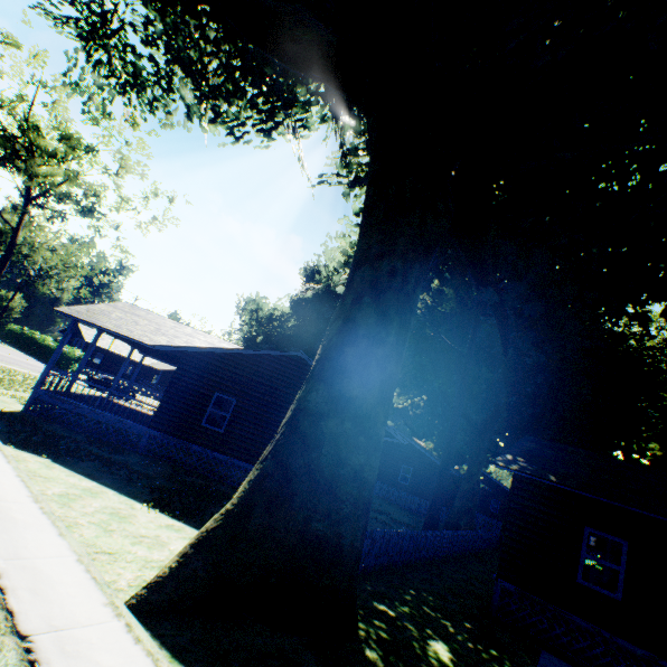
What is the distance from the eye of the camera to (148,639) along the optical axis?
463cm

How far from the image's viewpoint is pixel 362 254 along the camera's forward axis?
9.31 meters

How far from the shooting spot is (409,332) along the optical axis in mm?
9052

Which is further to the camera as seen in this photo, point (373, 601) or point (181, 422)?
point (181, 422)

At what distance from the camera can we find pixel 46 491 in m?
8.17

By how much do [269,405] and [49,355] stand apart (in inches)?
2006

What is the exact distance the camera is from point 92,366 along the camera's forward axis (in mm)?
53991

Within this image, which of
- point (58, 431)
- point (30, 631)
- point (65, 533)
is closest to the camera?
point (30, 631)

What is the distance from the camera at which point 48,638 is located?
13.4 feet

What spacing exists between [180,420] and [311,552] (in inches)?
441

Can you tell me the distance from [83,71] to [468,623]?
30787 mm

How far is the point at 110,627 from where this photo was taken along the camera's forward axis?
4.61 metres

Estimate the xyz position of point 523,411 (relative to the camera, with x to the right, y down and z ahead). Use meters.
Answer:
(14.21, 5.88, 26.87)

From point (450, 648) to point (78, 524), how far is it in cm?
845

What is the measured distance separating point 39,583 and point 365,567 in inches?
329

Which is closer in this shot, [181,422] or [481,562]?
[181,422]

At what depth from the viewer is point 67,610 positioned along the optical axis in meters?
4.62

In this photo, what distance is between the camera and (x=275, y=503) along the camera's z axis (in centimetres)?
676

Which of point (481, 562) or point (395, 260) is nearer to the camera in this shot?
point (395, 260)

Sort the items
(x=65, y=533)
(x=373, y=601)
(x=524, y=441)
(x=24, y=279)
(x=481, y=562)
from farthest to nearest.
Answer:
(x=24, y=279), (x=481, y=562), (x=524, y=441), (x=373, y=601), (x=65, y=533)

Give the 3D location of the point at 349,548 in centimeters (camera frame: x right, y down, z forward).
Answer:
(33, 436, 714)

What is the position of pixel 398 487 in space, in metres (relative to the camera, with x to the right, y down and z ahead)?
(6.10, 14.43, 33.21)

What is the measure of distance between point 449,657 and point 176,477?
10.5 metres
